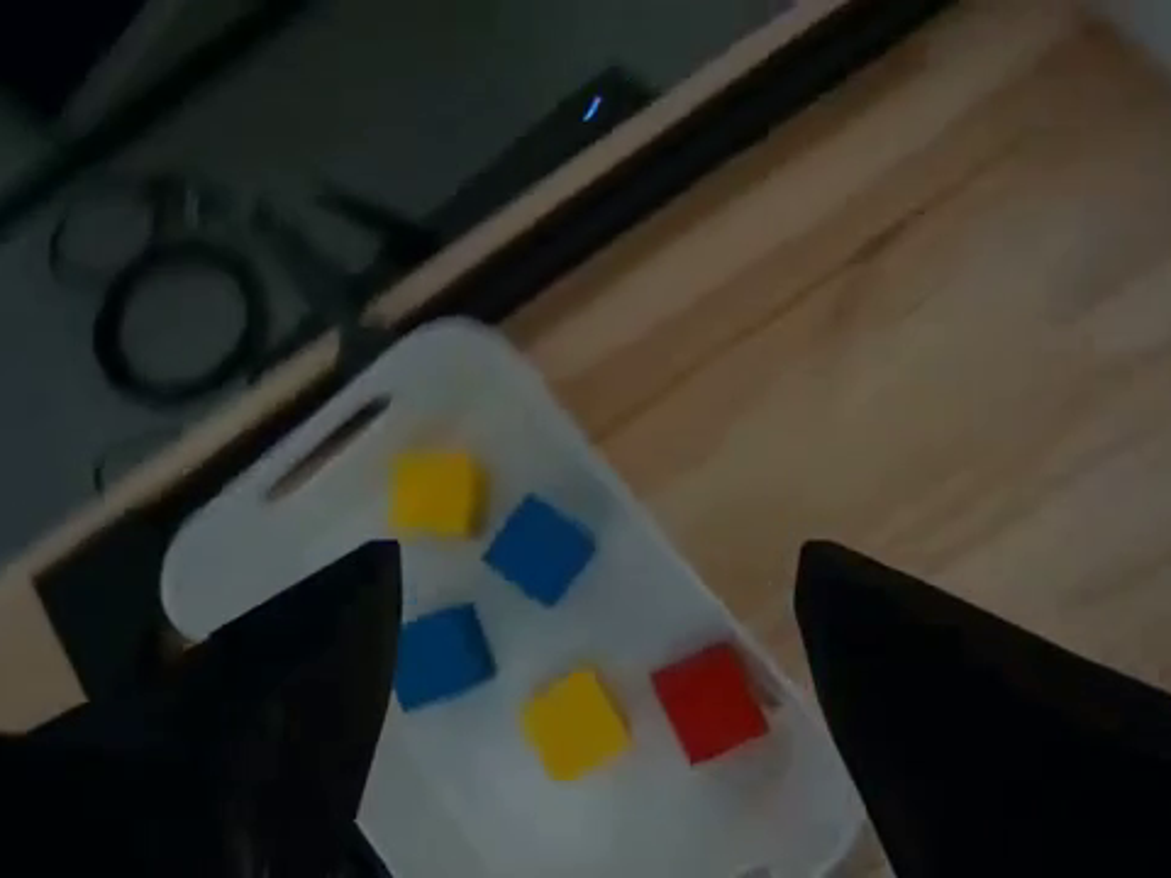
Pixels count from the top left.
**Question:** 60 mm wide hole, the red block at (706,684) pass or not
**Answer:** Yes

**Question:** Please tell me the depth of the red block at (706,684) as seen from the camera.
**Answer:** About 0.274 m

